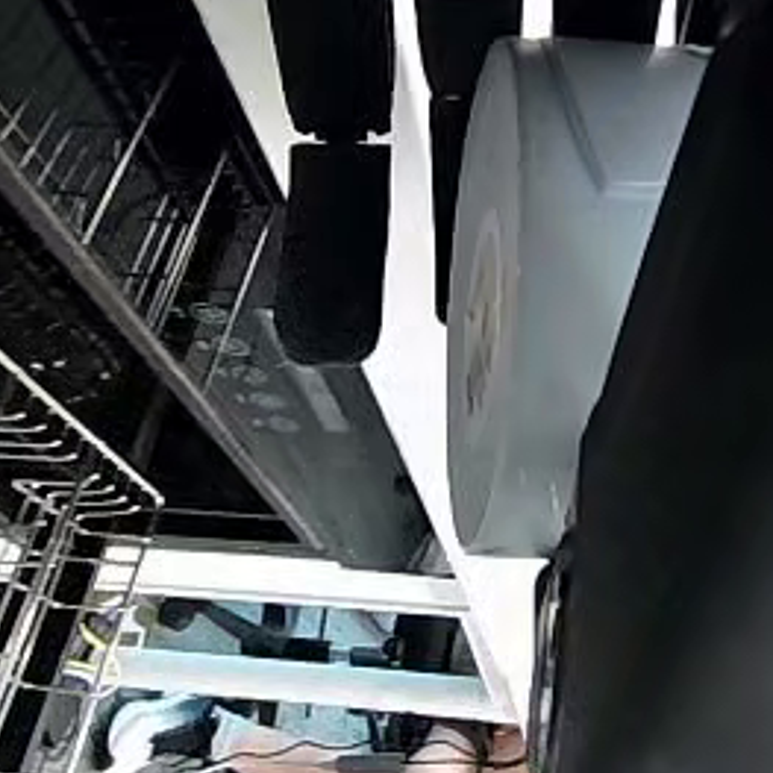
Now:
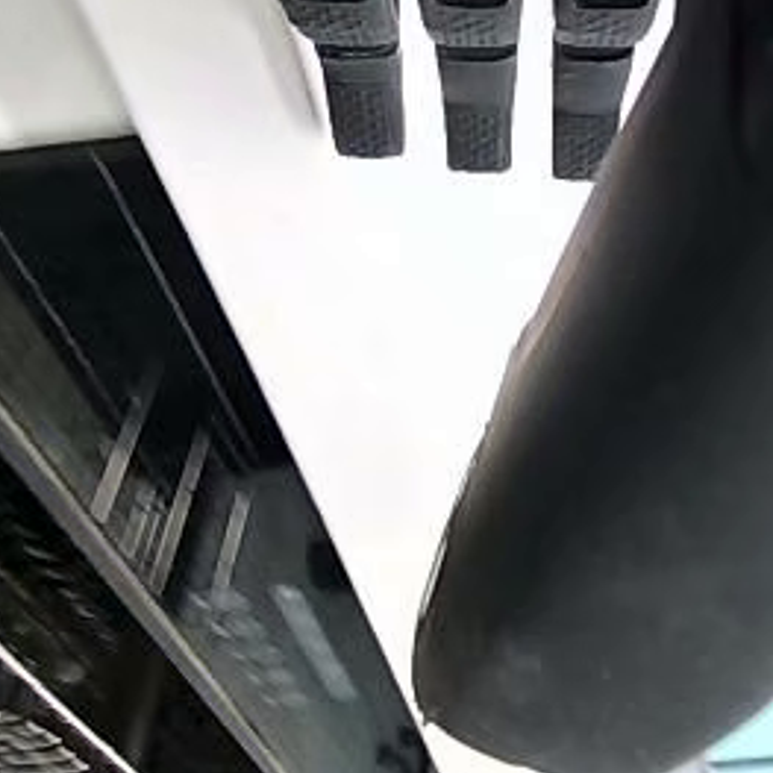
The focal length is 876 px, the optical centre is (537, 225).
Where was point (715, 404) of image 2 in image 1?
on the gripper
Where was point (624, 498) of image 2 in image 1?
on the gripper
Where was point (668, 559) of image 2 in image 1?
on the gripper
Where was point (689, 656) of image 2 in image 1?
on the gripper
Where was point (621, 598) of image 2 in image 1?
on the gripper
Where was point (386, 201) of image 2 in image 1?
out of view
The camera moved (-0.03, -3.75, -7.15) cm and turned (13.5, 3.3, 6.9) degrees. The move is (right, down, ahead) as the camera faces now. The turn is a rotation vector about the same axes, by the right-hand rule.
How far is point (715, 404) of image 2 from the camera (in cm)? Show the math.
In image 1: it moves with the camera, so can't triangulate
Depth ≈ 6.2 cm
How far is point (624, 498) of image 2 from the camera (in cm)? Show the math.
In image 1: it moves with the camera, so can't triangulate
Depth ≈ 6.9 cm
